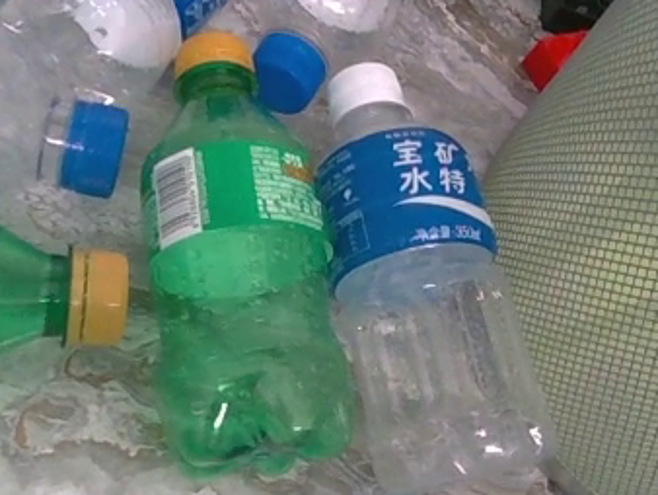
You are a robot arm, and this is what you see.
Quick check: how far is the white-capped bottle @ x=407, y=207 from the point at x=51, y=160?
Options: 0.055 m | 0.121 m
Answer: 0.121 m
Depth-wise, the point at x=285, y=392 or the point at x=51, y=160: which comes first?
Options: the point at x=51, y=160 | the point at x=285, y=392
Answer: the point at x=285, y=392
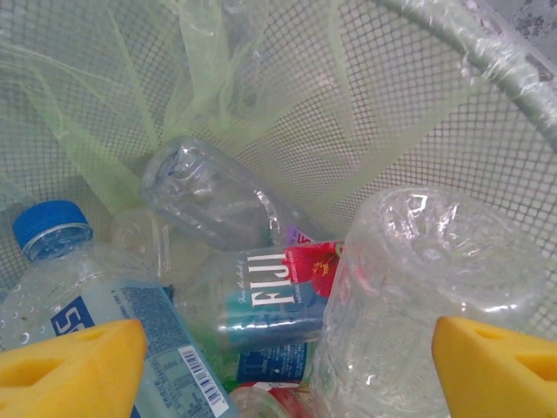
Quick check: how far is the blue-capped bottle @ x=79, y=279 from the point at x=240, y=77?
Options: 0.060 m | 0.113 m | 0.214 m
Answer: 0.113 m
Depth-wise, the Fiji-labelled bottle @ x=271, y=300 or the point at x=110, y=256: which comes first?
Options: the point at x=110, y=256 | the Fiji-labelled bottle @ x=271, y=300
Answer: the point at x=110, y=256
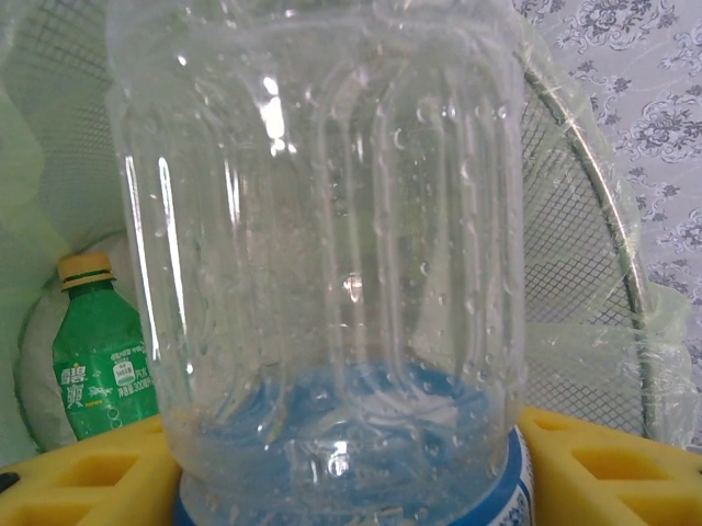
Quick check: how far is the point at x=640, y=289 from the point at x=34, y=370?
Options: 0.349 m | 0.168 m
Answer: 0.349 m
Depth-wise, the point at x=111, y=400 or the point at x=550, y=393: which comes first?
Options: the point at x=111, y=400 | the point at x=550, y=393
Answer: the point at x=550, y=393
